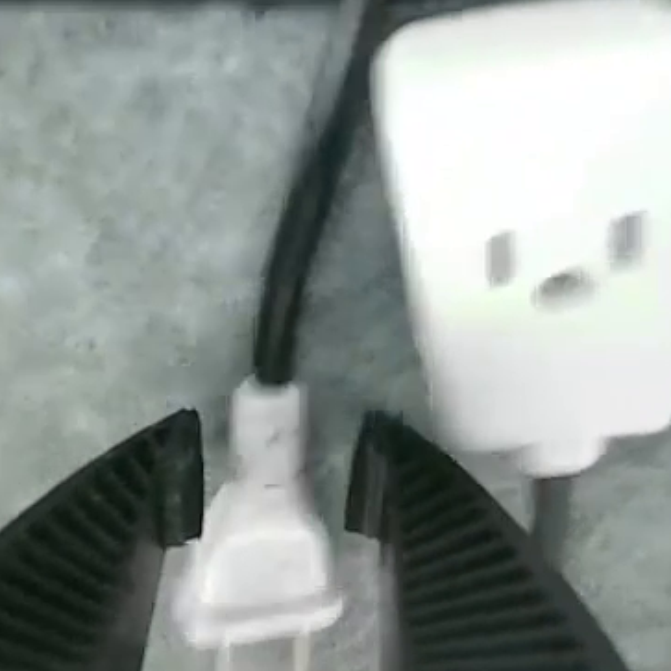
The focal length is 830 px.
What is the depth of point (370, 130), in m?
0.100
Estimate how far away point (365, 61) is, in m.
0.095
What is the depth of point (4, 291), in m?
0.114
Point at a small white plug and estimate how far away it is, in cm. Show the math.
Position in the image: (257, 585)
Endpoints: (192, 549), (323, 525)
Apparent span = √((323 − 192)² + (549 − 525)²) = 133 px
True span ≈ 1.9 cm
Distance = focal length × true span / apparent span = 830 × 1.9 / 133 = 11.9 cm
